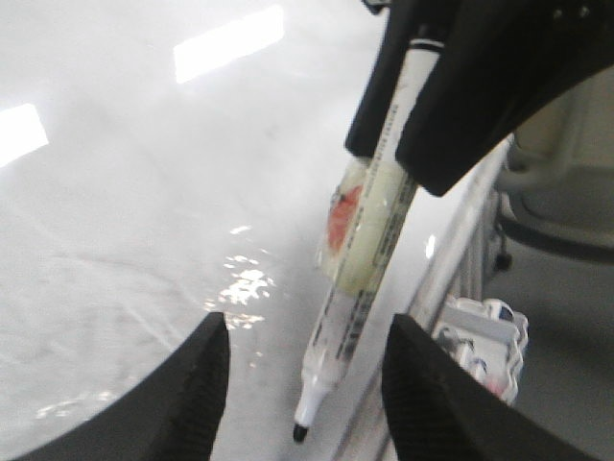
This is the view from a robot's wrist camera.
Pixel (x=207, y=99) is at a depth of 281 millimeters.
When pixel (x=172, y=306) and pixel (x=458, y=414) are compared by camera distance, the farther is pixel (x=172, y=306).
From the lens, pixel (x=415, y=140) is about 138 millimeters away.
